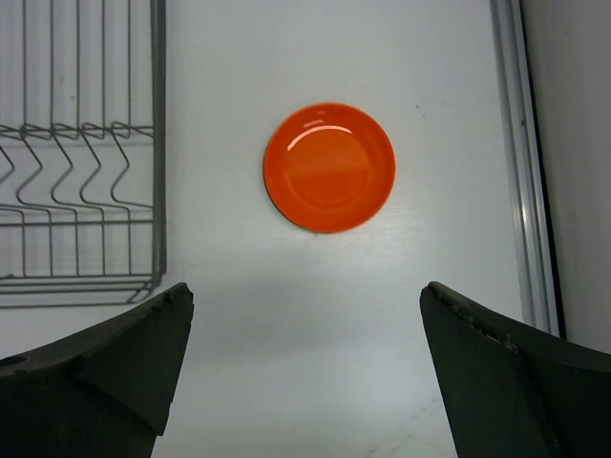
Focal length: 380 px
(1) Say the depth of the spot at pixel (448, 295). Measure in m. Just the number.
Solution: 0.123
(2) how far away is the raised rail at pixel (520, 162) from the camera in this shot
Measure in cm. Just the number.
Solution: 47.9
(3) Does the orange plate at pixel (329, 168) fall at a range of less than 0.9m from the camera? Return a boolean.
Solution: True
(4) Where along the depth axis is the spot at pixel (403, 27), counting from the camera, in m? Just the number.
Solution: 0.472
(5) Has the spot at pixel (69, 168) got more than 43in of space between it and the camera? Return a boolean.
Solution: False
